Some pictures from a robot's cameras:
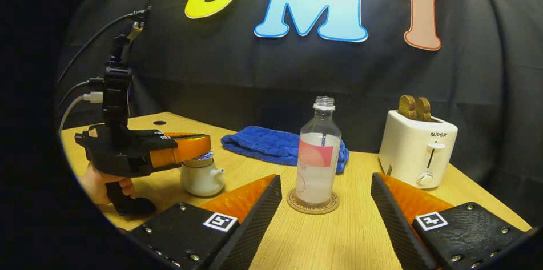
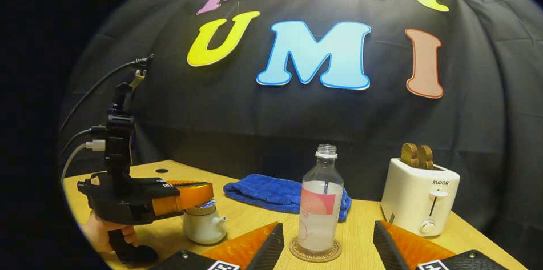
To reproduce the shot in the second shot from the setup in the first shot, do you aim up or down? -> up
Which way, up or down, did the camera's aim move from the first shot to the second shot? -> up
